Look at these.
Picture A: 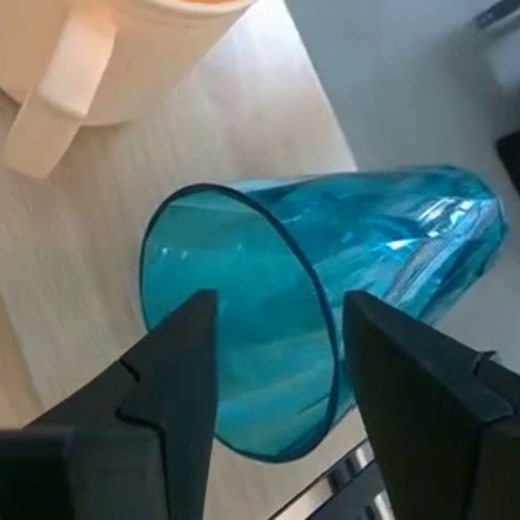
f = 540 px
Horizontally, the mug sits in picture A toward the left.
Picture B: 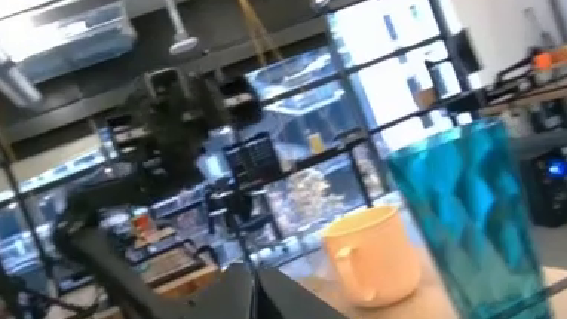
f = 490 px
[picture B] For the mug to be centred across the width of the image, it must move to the left.
